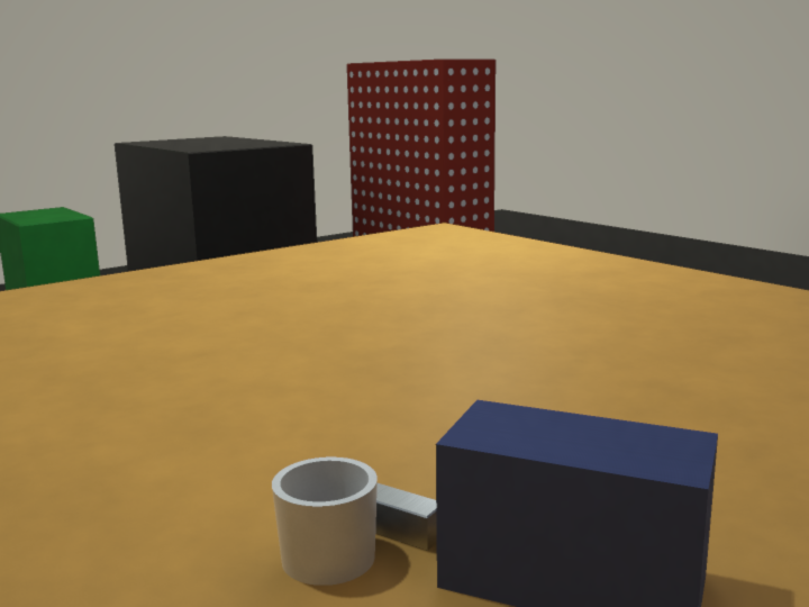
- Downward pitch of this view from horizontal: 15°
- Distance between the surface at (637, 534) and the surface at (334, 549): 14.3 cm
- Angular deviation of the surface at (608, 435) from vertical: 90°
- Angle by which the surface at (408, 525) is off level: 90°
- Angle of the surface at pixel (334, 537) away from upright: 3°
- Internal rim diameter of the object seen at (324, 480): 4.5 cm
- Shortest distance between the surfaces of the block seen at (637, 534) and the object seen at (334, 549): 3.5 cm
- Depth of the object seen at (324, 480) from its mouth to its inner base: 3.6 cm
